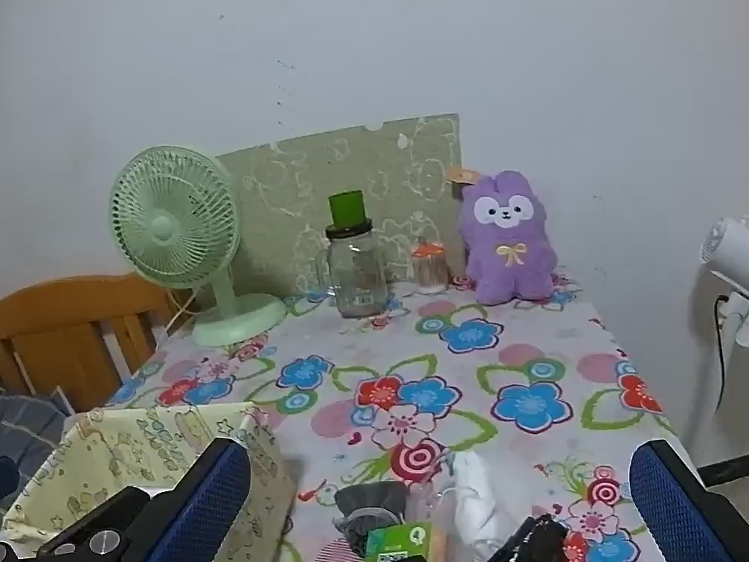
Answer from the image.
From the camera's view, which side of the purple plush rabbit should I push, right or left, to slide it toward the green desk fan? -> right
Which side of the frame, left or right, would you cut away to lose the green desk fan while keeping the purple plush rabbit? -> left
